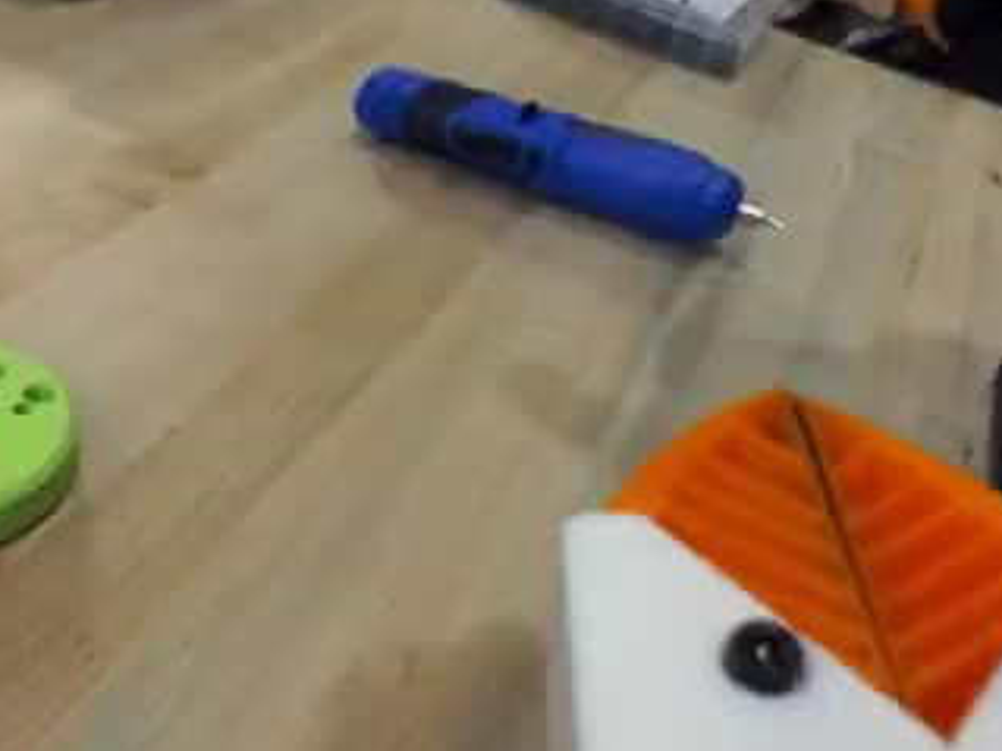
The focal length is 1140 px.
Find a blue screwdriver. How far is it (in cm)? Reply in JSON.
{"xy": [617, 174], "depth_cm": 56.5}
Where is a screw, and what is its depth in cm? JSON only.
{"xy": [761, 648], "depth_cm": 11.3}
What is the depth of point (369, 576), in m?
0.370
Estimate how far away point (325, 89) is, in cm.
64.5
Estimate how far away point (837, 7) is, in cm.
156.0
